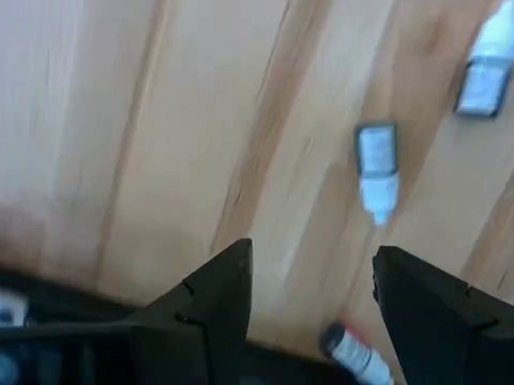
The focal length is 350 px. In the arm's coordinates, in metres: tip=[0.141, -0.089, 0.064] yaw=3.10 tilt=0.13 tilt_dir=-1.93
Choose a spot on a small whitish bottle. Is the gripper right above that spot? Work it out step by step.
Small whitish bottle: pixel (495, 49)
Where the gripper would land: (299, 200)
Error right in the picture ≈ 0.081 m
Error up in the picture ≈ 0.070 m
Picture right, in the arm's axes = (cos(yaw), sin(yaw)) = (cos(3.10), sin(3.10)) = (-0.999, 0.042)
Picture up, in the arm's axes = (-sin(yaw), cos(yaw)) = (-0.042, -0.999)
Move = error right * picture right + error up * picture up = 0.081 * (-0.999, 0.042) + 0.070 * (-0.042, -0.999) = (-0.084, -0.067) m
New position = tip + move = (0.141, -0.089) + (-0.084, -0.067) = (0.057, -0.156) m
Length of the move = sqrt((-0.084)^2 + (-0.067)^2) = 0.107 m
Lined up (within 0.02 m)? 0.107 >= 0.02, so no
